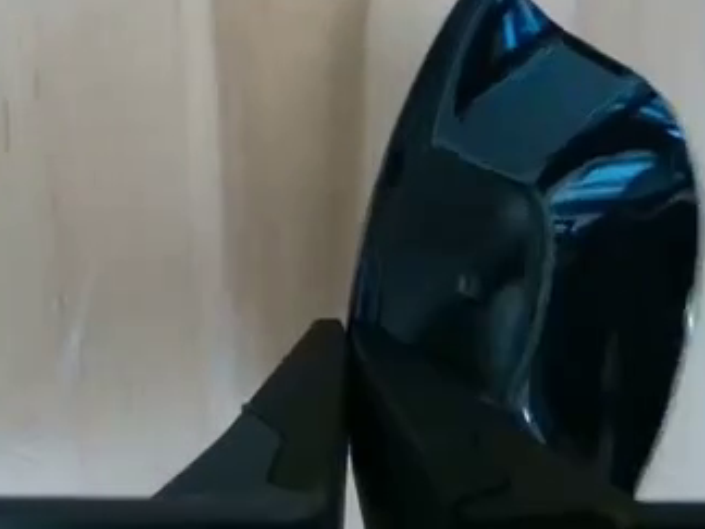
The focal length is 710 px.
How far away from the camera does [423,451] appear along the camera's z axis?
6.9 centimetres

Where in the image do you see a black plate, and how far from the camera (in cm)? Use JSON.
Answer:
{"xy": [547, 210], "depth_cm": 12.4}

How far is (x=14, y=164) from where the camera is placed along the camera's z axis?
0.331 ft

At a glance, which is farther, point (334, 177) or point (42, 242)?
point (334, 177)

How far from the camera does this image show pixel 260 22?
116 millimetres

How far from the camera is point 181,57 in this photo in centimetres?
11.0

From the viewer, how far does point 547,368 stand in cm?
12.8

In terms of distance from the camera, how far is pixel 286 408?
7.4 centimetres

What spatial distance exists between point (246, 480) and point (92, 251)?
0.201 feet

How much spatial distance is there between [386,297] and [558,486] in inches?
2.14

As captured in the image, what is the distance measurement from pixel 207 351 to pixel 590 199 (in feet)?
0.237

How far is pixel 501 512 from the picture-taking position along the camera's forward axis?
0.057 metres

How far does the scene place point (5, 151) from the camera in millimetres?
100

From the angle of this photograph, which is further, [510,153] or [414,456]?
[510,153]

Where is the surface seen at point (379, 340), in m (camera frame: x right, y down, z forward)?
(0.004, 0.010, 0.098)

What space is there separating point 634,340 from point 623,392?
0.033 feet

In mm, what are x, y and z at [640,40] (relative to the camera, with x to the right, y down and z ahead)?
(62, -48, 155)

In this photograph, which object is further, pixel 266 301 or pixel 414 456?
pixel 266 301
